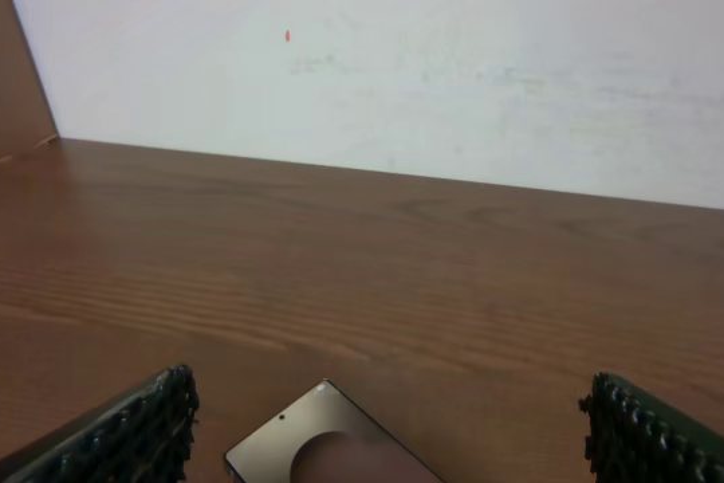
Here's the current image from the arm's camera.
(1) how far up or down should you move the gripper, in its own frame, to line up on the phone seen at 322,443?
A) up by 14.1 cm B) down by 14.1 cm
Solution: B
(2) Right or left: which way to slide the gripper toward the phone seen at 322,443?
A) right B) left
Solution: B
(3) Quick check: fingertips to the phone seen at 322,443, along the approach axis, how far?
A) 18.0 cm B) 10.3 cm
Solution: B
